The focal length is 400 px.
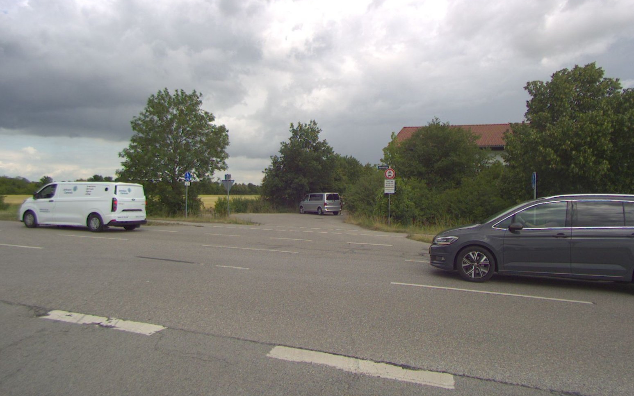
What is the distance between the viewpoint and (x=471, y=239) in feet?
25.4

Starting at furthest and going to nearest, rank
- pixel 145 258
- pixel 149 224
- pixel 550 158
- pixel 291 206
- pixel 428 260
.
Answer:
1. pixel 291 206
2. pixel 550 158
3. pixel 149 224
4. pixel 428 260
5. pixel 145 258

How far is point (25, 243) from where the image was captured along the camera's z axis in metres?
10.5

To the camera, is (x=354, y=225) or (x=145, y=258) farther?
(x=354, y=225)

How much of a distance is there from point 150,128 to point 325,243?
17922 millimetres

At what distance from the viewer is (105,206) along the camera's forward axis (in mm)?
14942

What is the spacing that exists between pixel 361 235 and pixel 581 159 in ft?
35.3

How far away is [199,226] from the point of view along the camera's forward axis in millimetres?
18477

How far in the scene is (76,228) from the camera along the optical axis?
15219 mm

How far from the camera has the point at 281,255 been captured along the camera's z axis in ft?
32.3

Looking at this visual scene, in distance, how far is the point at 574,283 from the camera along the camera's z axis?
25.1ft

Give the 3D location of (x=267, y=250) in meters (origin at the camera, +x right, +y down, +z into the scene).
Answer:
(-1.34, 1.36, 10.86)

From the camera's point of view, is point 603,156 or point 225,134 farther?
point 225,134

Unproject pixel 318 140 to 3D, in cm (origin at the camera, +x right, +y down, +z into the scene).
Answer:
(9, -569, 4174)

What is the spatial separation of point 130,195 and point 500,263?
41.4 ft

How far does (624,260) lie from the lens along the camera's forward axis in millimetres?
6963

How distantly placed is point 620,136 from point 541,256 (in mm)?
15437

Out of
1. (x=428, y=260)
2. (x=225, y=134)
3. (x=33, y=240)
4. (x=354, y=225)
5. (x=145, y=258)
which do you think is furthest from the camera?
(x=225, y=134)

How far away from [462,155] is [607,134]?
8.12 meters

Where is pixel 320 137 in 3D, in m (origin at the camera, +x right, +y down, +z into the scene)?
(0.38, -6.16, 42.49)

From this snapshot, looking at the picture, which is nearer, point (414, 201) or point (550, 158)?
point (550, 158)

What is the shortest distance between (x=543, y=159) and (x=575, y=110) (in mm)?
3136

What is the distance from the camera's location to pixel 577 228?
7.17m
